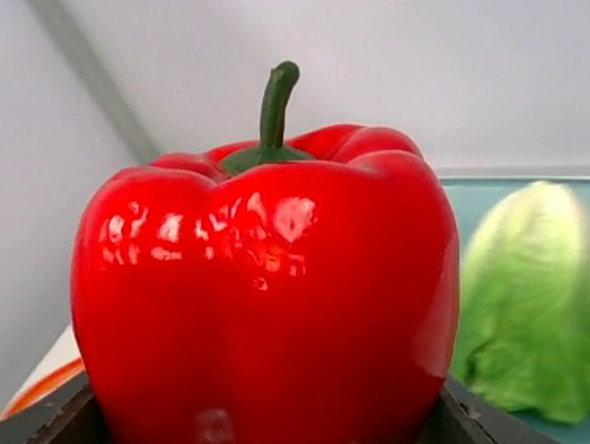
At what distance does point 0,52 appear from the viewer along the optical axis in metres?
0.770

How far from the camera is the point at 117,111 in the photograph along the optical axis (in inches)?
35.31

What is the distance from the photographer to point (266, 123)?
121 mm

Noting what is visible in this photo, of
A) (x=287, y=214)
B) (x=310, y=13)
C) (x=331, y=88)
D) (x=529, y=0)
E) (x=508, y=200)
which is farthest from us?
(x=331, y=88)

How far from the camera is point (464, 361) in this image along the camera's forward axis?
409 millimetres

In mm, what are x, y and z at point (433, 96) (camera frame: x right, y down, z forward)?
(143, -128, 659)

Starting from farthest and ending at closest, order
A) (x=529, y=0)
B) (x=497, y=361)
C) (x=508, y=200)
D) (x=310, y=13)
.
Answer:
(x=310, y=13) → (x=529, y=0) → (x=508, y=200) → (x=497, y=361)

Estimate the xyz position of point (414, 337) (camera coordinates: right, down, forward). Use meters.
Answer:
(0.020, 0.019, 0.100)

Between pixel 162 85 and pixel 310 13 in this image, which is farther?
pixel 162 85

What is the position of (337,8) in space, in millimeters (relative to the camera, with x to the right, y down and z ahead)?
(42, -210, 637)

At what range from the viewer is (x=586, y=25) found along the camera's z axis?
1.769 feet

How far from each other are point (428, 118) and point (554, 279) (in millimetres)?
310

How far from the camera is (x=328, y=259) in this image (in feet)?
0.296

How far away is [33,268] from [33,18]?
32.1 cm

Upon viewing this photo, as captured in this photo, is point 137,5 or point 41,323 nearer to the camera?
point 137,5

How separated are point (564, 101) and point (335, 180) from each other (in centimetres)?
57.1

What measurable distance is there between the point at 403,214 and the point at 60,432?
64 millimetres

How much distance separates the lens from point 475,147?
2.233ft

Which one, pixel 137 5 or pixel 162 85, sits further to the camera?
pixel 162 85

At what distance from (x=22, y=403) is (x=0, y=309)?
14.3 centimetres

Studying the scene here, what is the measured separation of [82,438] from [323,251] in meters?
0.053

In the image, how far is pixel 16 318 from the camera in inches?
31.03

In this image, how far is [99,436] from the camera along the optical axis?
0.366ft
